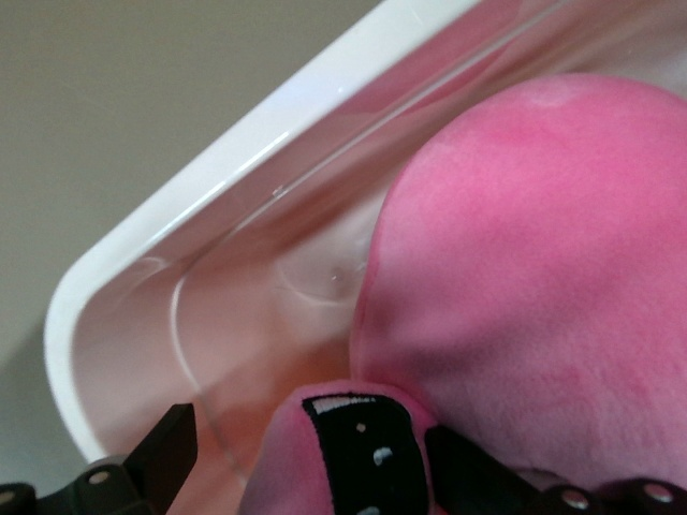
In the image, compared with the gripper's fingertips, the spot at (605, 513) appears lower.
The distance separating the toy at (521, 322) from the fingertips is 8.4 centimeters.
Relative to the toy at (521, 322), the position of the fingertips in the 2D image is lower.
